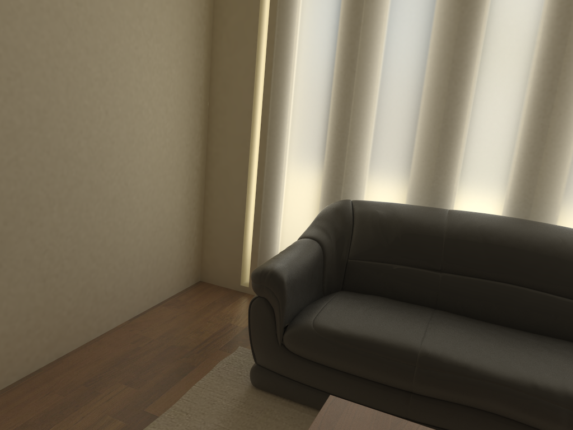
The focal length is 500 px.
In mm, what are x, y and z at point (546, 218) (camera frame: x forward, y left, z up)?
(2736, -1436, -20)

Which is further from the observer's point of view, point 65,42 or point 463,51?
point 463,51

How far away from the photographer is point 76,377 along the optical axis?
97.4 inches

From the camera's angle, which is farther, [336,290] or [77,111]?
[336,290]

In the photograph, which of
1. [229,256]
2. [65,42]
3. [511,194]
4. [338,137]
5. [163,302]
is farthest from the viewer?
[229,256]

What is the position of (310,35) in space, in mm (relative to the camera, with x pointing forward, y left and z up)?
(3081, -148, 1113)

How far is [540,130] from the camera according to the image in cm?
267

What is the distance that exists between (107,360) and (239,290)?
122cm

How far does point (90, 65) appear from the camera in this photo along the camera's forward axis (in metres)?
2.47

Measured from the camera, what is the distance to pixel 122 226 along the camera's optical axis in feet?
9.49

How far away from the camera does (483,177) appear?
283cm

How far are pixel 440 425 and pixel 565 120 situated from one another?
1.69 meters

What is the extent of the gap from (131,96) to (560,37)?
7.54ft

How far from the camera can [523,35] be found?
262 cm

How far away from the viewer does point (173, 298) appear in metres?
3.46

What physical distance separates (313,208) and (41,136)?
168 centimetres

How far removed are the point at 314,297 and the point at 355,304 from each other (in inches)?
10.2

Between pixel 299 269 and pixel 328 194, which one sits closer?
pixel 299 269

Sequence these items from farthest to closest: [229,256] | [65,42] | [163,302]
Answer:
[229,256], [163,302], [65,42]

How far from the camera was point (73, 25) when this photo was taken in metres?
2.33

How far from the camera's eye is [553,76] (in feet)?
8.51

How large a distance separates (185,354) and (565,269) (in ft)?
6.57

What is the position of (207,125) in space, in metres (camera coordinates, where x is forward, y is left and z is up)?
(3.52, 0.56, 0.64)
